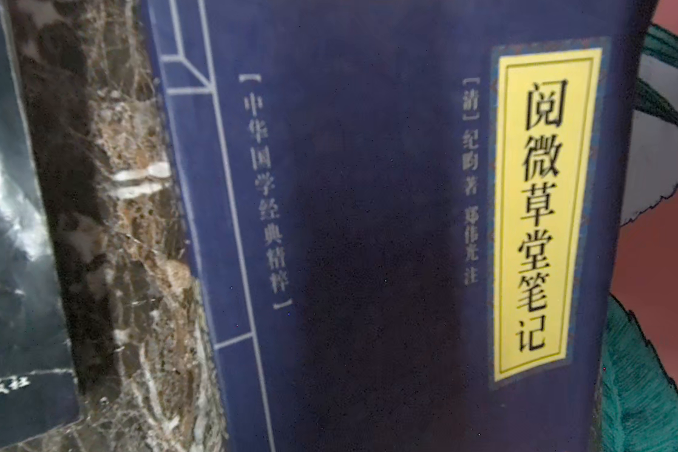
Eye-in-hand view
real length of the yellow label at <548, 84>?
[a] 4 centimetres
[b] 19 centimetres
[c] 9 centimetres

[c] 9 centimetres

Where along the depth axis is the yellow label at <548, 84>, counting from the camera?
[a] 7 centimetres
[b] 5 centimetres
[c] 11 centimetres
[d] 3 centimetres

[c] 11 centimetres

Along the viewing direction, how far away is the navy labelled book at <398, 138>?
[a] 38 centimetres
[b] 16 centimetres
[c] 10 centimetres
[d] 25 centimetres

[c] 10 centimetres

